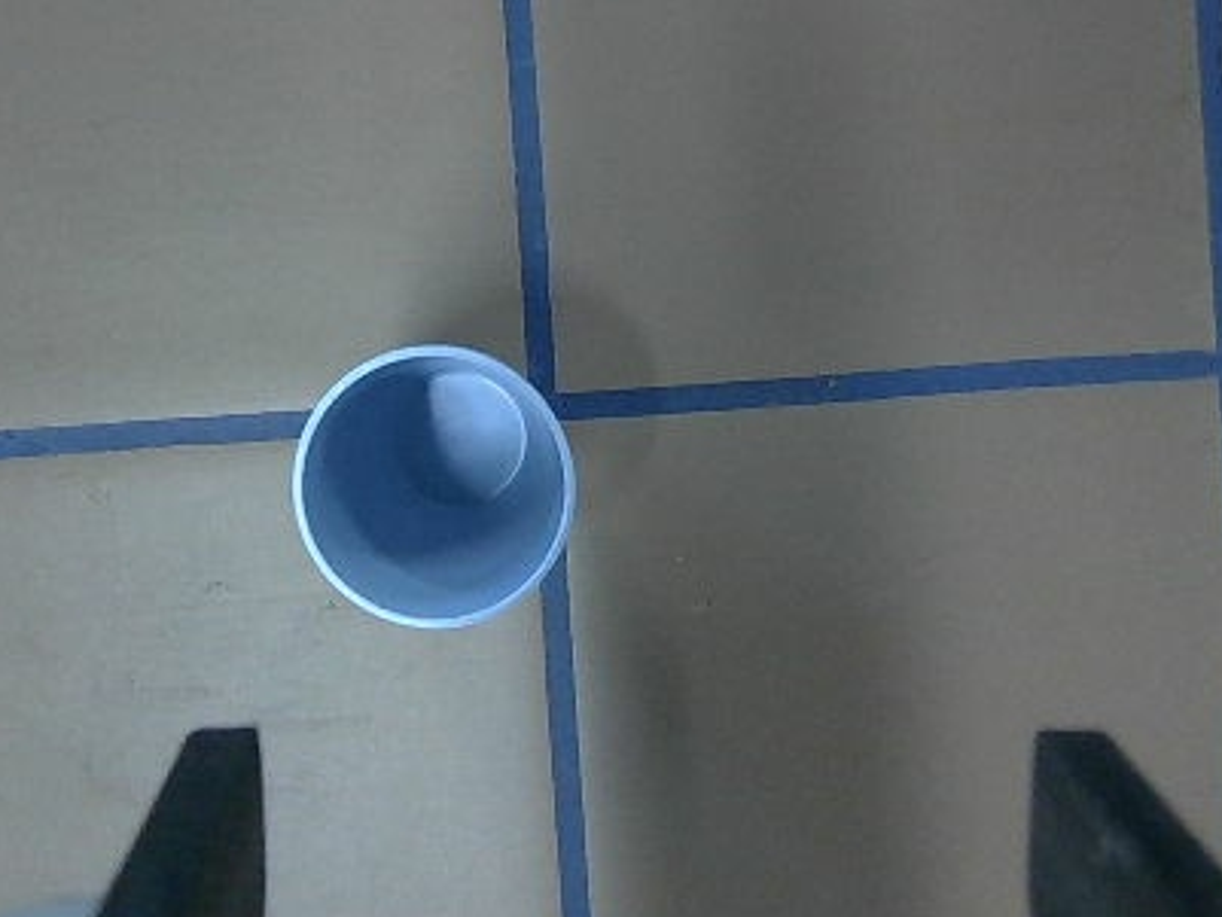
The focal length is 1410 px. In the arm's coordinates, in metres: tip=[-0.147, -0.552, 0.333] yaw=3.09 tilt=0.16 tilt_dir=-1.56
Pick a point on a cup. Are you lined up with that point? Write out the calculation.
Cup: pixel (437, 482)
Spot straight below the gripper: (584, 477)
Offset right in the picture ≈ -0.052 m
Offset up in the picture ≈ -0.001 m
Picture right, in the arm's axes = (cos(yaw), sin(yaw)) = (cos(3.09), sin(3.09)) = (-0.999, 0.052)
Picture up, in the arm's axes = (-sin(yaw), cos(yaw)) = (-0.052, -0.999)
Move = offset right * picture right + offset up * picture up = -0.052 * (-0.999, 0.052) + (-0.001) * (-0.052, -0.999) = (0.052, -0.002) m
New position = tip + move = (-0.147, -0.552) + (0.052, -0.002) = (-0.095, -0.554) m
Distance to move = sqrt(0.052^2 + (-0.002)^2) = 0.052 m
Lined up (within 0.02 m)? 0.052 >= 0.02, so no
